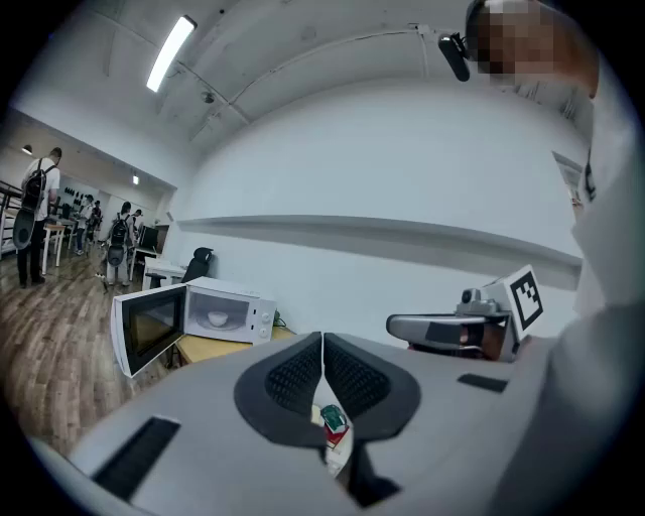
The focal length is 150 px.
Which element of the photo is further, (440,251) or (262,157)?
(262,157)

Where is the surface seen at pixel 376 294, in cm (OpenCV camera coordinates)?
(29.4, 20.4, 78.5)

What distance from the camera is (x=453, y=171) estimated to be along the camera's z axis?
572 mm

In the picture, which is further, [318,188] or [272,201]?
[272,201]

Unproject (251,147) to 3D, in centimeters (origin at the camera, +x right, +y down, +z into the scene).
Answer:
(-84.6, -131.3, 148.9)

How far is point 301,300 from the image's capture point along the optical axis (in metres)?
0.976

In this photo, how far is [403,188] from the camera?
672 millimetres

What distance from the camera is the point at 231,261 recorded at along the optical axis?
140.2 centimetres

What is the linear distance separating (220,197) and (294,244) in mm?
1239

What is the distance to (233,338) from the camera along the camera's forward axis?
0.634 meters

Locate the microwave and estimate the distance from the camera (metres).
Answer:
(217, 314), 0.678 metres

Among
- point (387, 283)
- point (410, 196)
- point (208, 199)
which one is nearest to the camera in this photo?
point (410, 196)

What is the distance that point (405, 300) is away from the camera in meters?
0.712

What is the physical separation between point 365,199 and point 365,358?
79.1cm

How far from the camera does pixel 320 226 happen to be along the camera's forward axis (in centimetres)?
102.0

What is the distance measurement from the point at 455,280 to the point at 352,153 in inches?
36.99

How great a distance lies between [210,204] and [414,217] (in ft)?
7.076

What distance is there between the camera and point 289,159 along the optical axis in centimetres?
109.0
